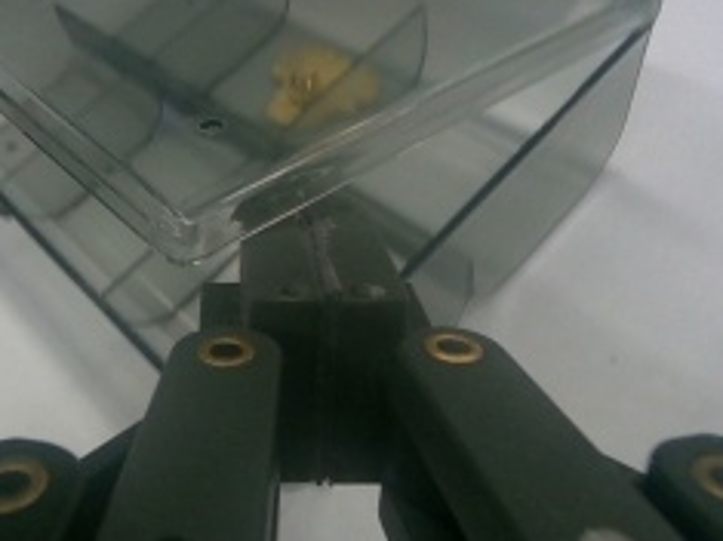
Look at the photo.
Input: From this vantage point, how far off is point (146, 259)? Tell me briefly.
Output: Seen from the camera, point (146, 259) lies at a depth of 184 mm.
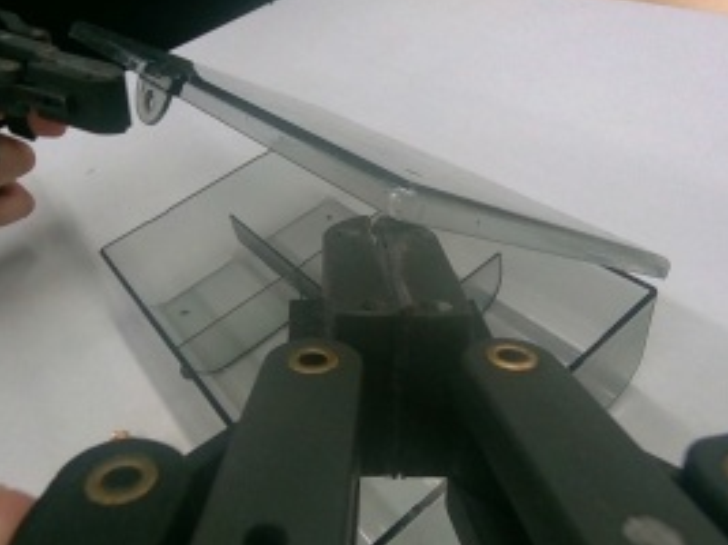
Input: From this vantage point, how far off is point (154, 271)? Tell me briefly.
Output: Seen from the camera, point (154, 271) lies at a depth of 273 mm.
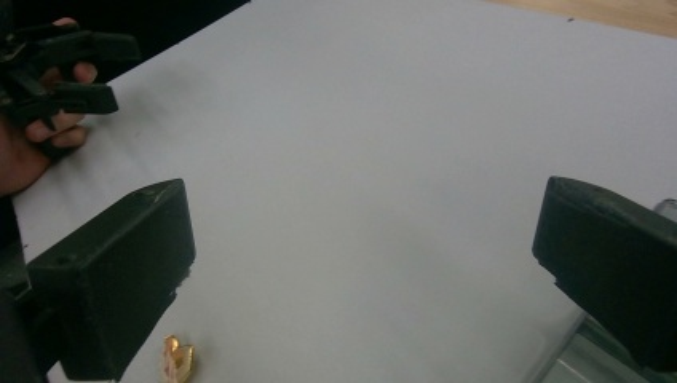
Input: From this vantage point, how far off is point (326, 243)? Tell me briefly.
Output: Seen from the camera, point (326, 243) lies at a depth of 231 mm.
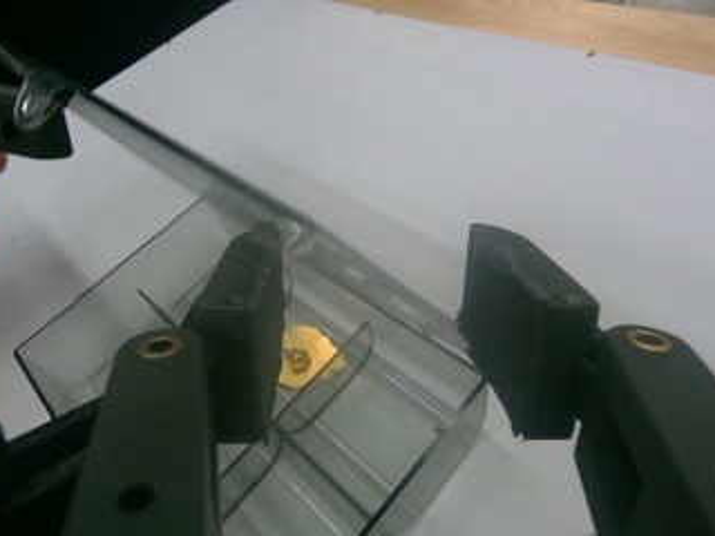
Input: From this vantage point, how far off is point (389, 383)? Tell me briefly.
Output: Seen from the camera, point (389, 383) lies at a depth of 222 mm.
